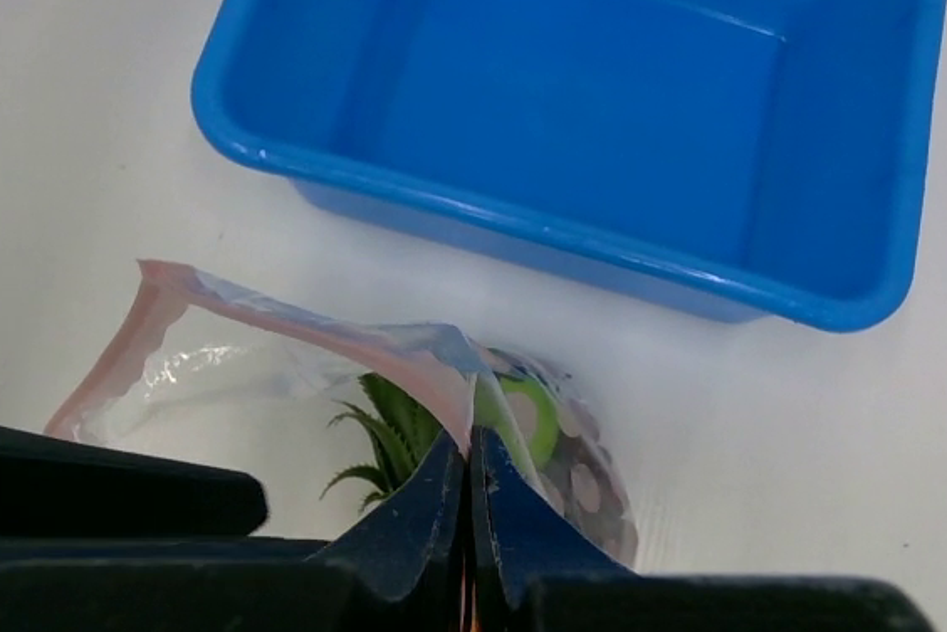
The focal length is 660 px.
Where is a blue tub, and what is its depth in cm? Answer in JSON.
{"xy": [684, 125], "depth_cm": 49.6}
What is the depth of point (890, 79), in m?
0.392
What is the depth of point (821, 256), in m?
0.401
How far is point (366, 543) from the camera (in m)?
0.083
